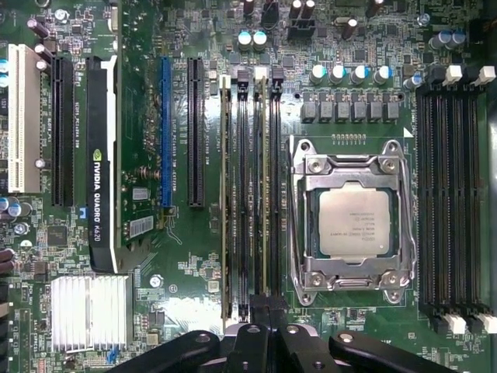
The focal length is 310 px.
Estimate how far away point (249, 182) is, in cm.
19.0
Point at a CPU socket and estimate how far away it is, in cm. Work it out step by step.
Pixel: (351, 237)
Opposite edges: (288, 220), (411, 218)
Span in pixels = √((411 - 288)² + (220 - 218)²) = 123 px
Physical span ≈ 7.8 cm
Depth = focal length · physical span / span in pixels = 310 · 7.8 / 123 = 19.7 cm
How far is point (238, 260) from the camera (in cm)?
18.8
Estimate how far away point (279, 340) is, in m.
0.111
